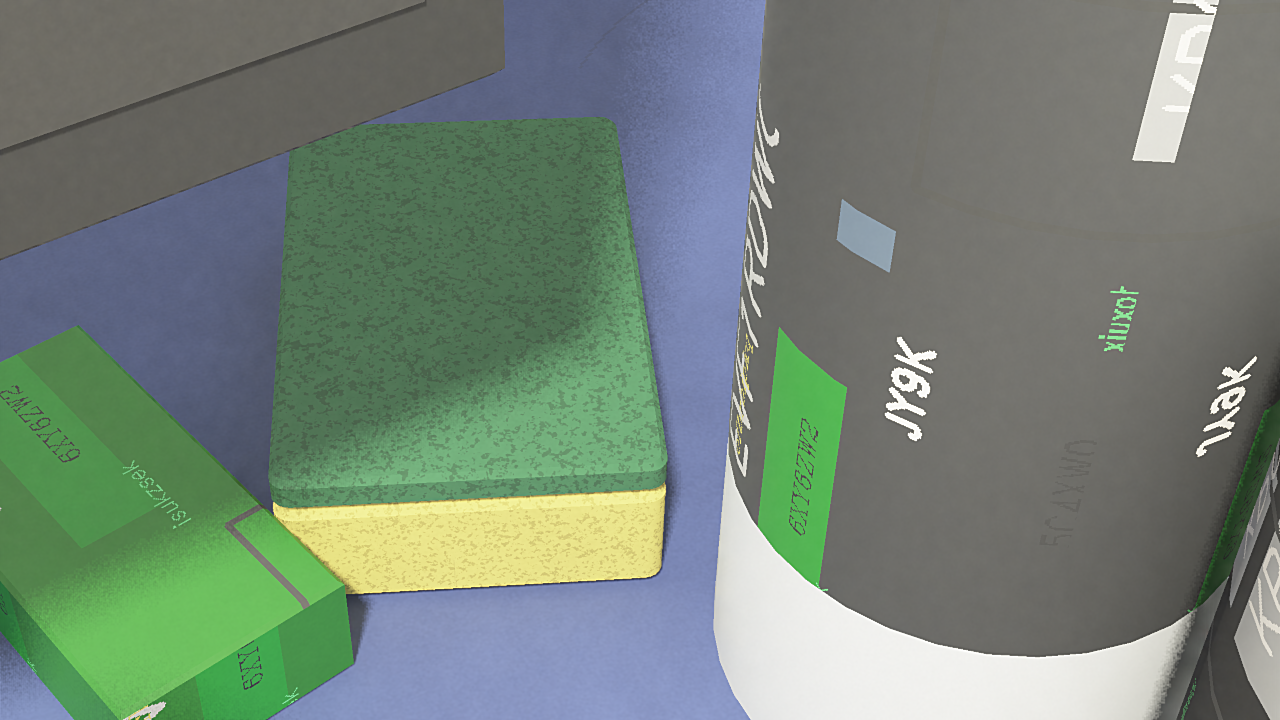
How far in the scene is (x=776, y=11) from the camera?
21.6 cm

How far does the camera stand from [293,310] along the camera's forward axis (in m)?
0.310

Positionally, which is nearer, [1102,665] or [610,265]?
[1102,665]

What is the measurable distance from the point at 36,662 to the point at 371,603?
5.2 centimetres

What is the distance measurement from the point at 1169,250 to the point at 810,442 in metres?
0.057

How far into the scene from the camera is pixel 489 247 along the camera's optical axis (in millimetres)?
324

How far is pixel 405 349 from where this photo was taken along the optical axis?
0.998ft

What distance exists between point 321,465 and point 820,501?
0.273 ft

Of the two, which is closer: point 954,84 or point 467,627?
point 954,84

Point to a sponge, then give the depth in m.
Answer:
(466, 359), 0.303 m

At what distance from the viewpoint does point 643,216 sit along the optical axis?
1.237 feet

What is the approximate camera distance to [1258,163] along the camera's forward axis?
19.3cm

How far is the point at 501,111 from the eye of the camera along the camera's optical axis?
40.3 centimetres

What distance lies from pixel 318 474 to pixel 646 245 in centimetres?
10.8

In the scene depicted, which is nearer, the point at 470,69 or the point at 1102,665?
the point at 470,69

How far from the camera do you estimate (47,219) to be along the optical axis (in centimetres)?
16.2

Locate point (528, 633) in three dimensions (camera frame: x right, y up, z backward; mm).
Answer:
(-18, -44, -297)

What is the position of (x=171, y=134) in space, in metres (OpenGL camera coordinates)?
(-0.041, 0.020, -0.165)
